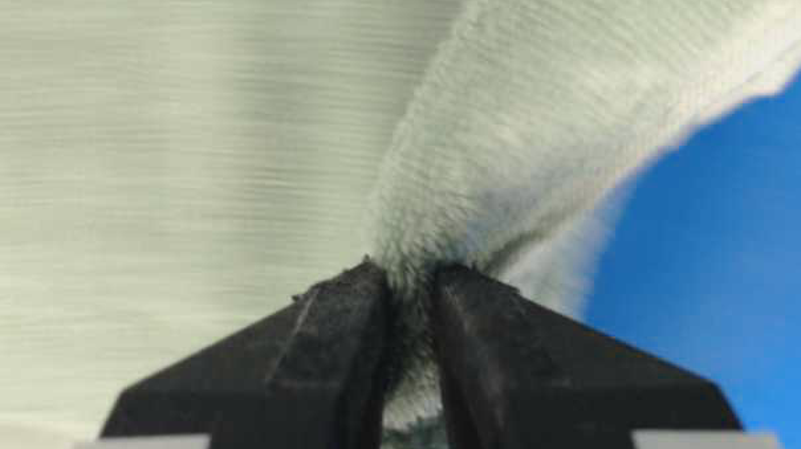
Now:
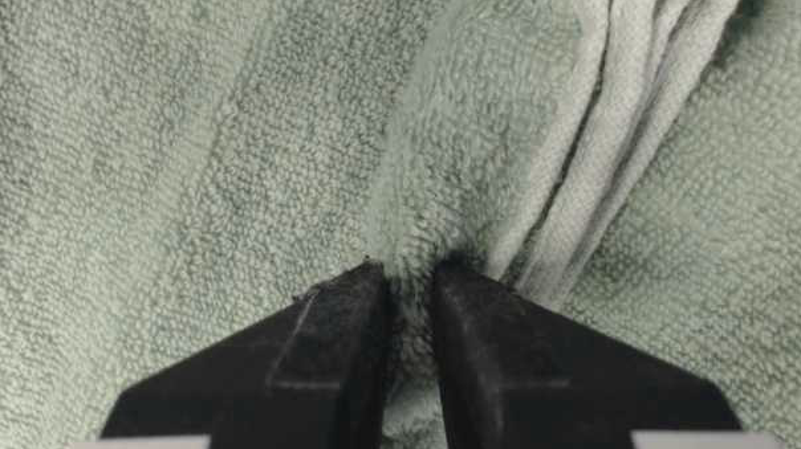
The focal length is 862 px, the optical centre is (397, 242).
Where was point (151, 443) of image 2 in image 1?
on the gripper
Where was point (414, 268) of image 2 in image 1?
moved
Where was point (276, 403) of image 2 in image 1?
on the gripper
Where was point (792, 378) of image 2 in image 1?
out of view
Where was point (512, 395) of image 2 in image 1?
on the gripper
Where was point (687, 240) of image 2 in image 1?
out of view
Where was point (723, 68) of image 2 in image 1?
out of view
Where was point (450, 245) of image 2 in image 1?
moved
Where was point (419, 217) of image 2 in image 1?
moved
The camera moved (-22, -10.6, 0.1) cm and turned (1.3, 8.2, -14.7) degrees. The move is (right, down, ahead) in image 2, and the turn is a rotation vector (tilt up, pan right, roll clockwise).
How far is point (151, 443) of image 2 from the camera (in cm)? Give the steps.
Same point in image 1: it moves with the camera, so can't triangulate
Depth by eye ≈ 7.8 cm
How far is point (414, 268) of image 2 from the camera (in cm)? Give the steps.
Same point in image 1: it moved, so can't triangulate
Depth by eye ≈ 14.7 cm
